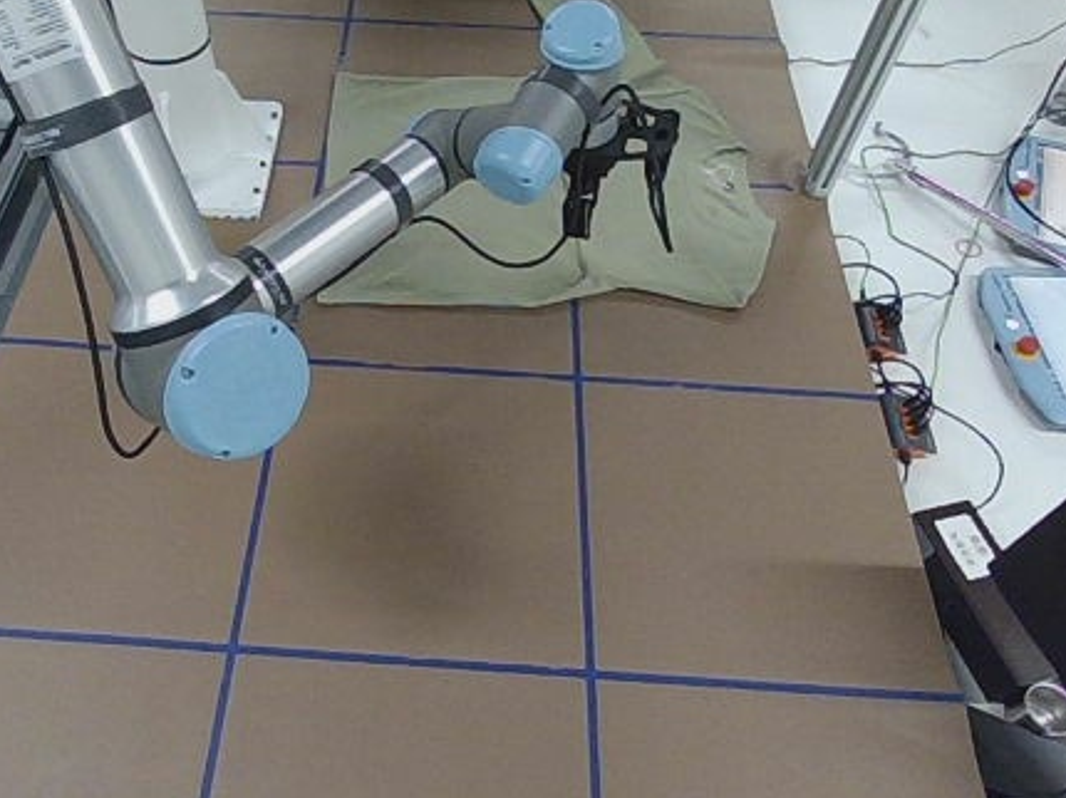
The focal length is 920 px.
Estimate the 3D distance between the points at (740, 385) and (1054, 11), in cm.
138.1
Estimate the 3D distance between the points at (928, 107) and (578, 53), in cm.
123.1
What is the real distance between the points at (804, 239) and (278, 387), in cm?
100.8
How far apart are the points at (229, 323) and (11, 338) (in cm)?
73.1
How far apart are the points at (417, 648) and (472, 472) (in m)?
0.237
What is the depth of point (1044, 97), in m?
1.690
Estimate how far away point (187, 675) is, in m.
1.006
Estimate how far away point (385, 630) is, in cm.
103.3
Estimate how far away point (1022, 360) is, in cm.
134.6
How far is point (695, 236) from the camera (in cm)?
139.8
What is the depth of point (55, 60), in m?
0.602
